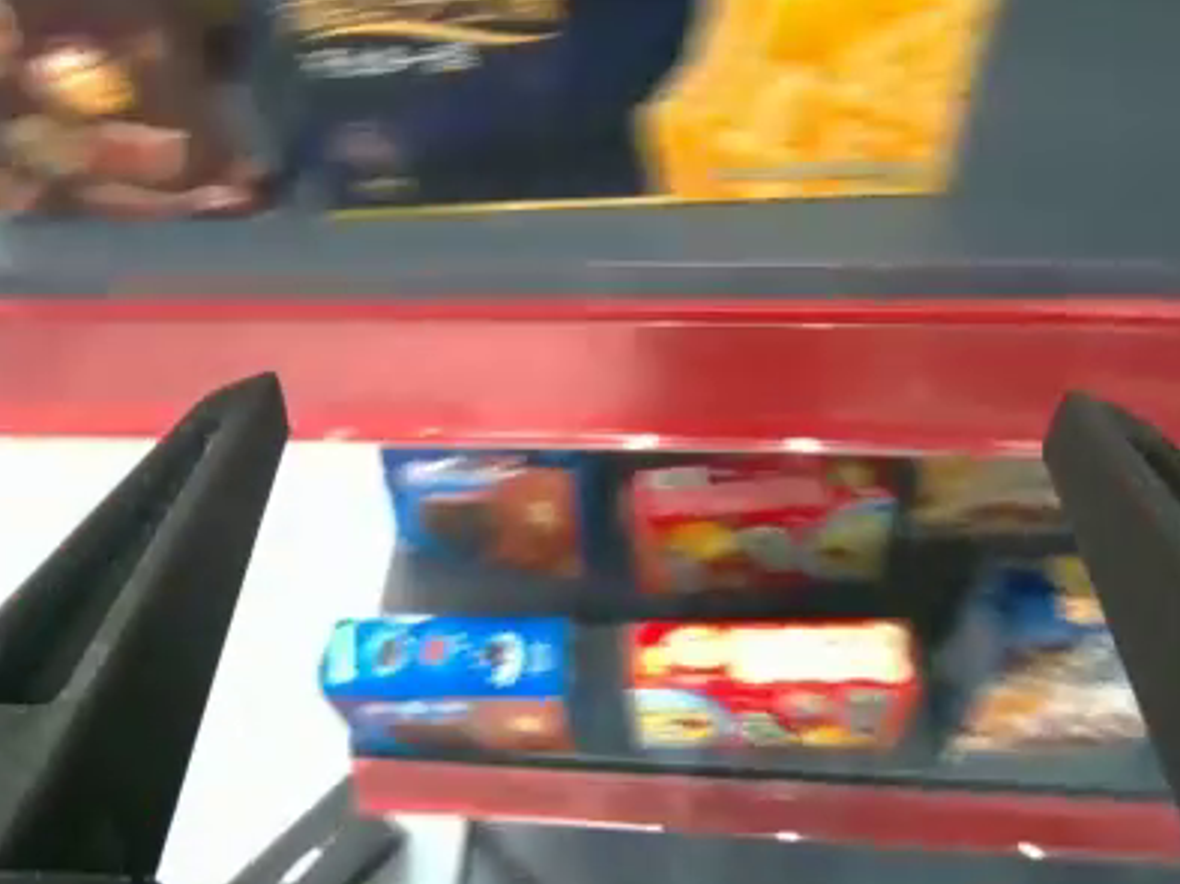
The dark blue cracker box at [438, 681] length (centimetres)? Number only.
13
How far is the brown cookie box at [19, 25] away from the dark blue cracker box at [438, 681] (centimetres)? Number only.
36
